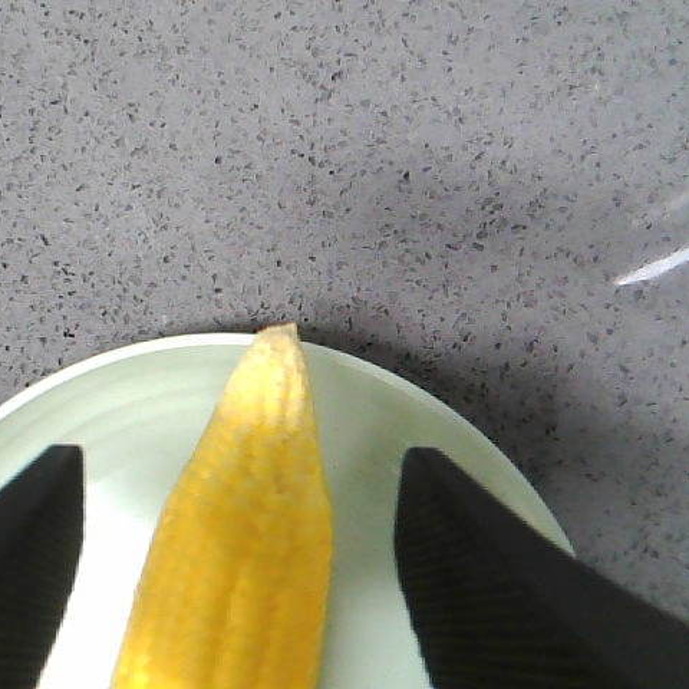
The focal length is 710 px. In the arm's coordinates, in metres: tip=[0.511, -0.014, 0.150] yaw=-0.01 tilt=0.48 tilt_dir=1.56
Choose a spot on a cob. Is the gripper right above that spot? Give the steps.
Cob: pixel (249, 546)
Where the gripper would land: (244, 481)
Error right in the picture ≈ 0.001 m
Error up in the picture ≈ -0.013 m
Picture right, in the arm's axes = (cos(yaw), sin(yaw)) = (cos(-0.01), sin(-0.01)) = (1.000, -0.010)
Picture up, in the arm's axes = (-sin(yaw), cos(yaw)) = (0.010, 1.000)
Move = error right × picture right + error up × picture up = 0.001 × (1.000, -0.010) + (-0.013) × (0.010, 1.000) = (0.001, -0.013) m
Goal = tip + move = (0.511, -0.014) + (0.001, -0.013) = (0.512, -0.027) m
Length of the move = √(0.001² + (-0.013)²) = 0.013 m
Lined up (within 0.02 m)? 0.013 < 0.02, so yes
